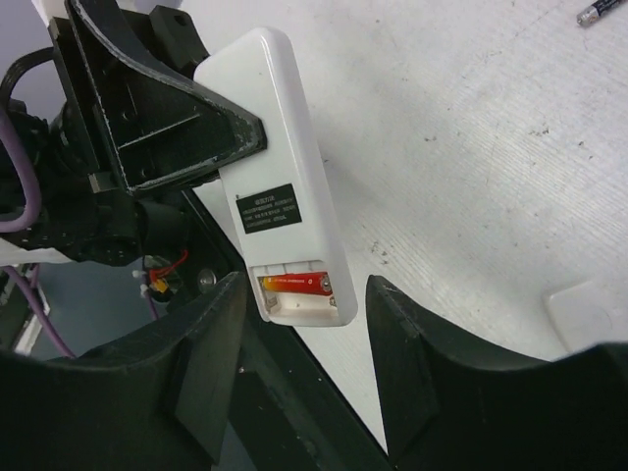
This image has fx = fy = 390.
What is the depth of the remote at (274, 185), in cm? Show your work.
Physical size ~ 13.0 cm
Edges: (236, 39), (312, 326)
Apparent size = sqrt((312 - 236)**2 + (326 - 39)**2) = 297 px
Distance = focal length * physical size / apparent size = 390 * 13.0 / 297 = 17.1 cm
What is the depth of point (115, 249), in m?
0.374
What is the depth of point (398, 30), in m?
0.340
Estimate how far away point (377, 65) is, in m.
0.350
